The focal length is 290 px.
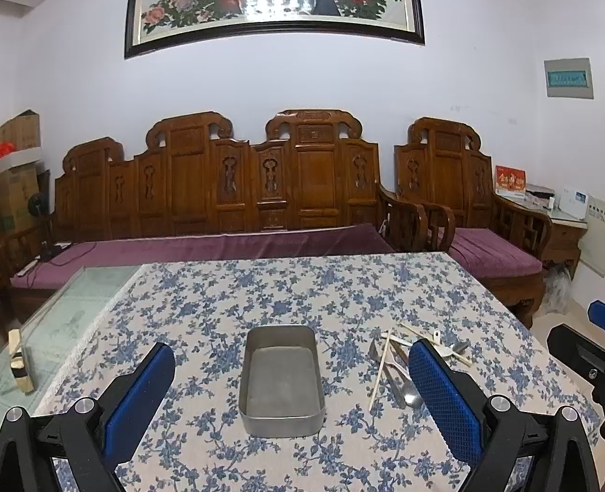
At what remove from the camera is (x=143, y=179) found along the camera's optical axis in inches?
57.60

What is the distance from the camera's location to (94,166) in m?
1.42

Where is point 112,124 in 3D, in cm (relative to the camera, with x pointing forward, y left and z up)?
(138.8, 115.5, 76.8)

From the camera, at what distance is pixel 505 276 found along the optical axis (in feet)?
3.42

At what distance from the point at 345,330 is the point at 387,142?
128.6cm

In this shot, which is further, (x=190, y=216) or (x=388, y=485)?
(x=190, y=216)

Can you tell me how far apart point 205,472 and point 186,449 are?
0.05 meters

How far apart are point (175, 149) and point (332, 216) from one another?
0.95m

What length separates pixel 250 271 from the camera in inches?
33.25

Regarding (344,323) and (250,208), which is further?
(250,208)

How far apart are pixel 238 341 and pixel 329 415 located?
24.8 cm

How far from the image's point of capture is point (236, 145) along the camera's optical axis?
1.47 meters

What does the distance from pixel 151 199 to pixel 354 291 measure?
1.30 meters

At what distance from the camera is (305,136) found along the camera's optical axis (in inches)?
58.30

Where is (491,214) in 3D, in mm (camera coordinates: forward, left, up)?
(1554, -1204, 214)

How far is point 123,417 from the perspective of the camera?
0.06 meters

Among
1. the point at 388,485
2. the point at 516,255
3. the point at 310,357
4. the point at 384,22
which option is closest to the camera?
the point at 388,485

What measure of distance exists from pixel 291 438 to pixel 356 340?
254 millimetres

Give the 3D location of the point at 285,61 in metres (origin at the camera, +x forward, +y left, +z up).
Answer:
(1.359, 0.083, 1.015)

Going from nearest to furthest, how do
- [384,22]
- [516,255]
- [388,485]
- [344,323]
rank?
[388,485] < [344,323] < [516,255] < [384,22]

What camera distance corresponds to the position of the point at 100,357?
0.47m

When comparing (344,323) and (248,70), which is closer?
(344,323)

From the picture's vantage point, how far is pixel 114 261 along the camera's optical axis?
1184 mm
